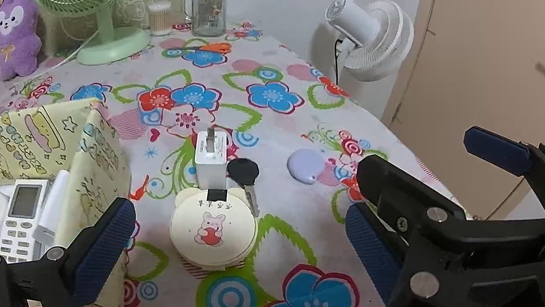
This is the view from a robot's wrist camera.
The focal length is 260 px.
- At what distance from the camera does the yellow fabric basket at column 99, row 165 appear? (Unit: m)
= 0.157
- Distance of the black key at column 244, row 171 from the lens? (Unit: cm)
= 25.1
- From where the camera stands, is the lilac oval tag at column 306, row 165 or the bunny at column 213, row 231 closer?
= bunny
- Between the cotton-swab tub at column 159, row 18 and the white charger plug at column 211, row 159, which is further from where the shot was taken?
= cotton-swab tub
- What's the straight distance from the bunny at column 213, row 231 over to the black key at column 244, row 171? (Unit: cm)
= 7.4
